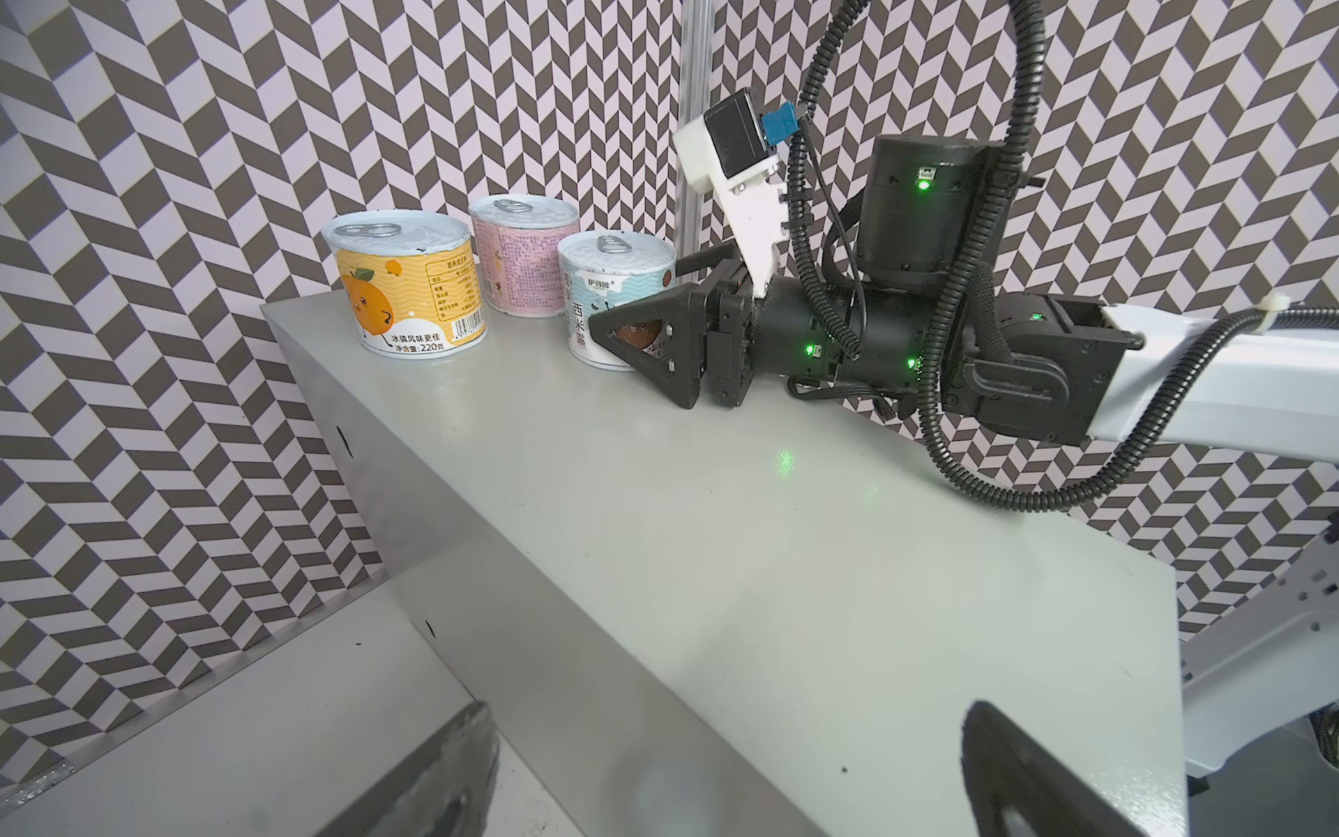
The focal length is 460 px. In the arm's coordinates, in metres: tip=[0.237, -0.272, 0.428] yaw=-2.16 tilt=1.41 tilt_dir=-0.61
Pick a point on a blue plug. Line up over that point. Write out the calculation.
Blue plug: at (782, 125)
Going straight down, the gripper lands: below the image
Offset right in the image: about 0.029 m
Offset up in the image: about 0.238 m
Image right, in the arm's axes = (cos(yaw), sin(yaw)) = (cos(-2.16), sin(-2.16)) = (-0.556, -0.831)
Image up, in the arm's axes = (-sin(yaw), cos(yaw)) = (0.831, -0.556)
Move = offset right * image right + offset up * image up = 0.029 * (-0.556, -0.831) + 0.238 * (0.831, -0.556) = (0.182, -0.156) m
Target = tip + move = (0.237, -0.272) + (0.182, -0.156) = (0.419, -0.428) m
Distance to move = sqrt(0.182^2 + (-0.156)^2) = 0.240 m
Lined up already (within 0.02 m)? 0.240 >= 0.02, so no
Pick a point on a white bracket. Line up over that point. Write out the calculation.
White bracket: at (750, 196)
Going straight down, the gripper lands: below the image
Offset right in the image: about 0.017 m
Offset up in the image: about 0.240 m
Image right, in the arm's axes = (cos(yaw), sin(yaw)) = (cos(-2.16), sin(-2.16)) = (-0.556, -0.831)
Image up, in the arm's axes = (-sin(yaw), cos(yaw)) = (0.831, -0.556)
Move = offset right * image right + offset up * image up = 0.017 * (-0.556, -0.831) + 0.240 * (0.831, -0.556) = (0.190, -0.148) m
Target = tip + move = (0.237, -0.272) + (0.190, -0.148) = (0.427, -0.420) m
Distance to move = sqrt(0.190^2 + (-0.148)^2) = 0.241 m
Lined up already (within 0.02 m)? 0.241 >= 0.02, so no
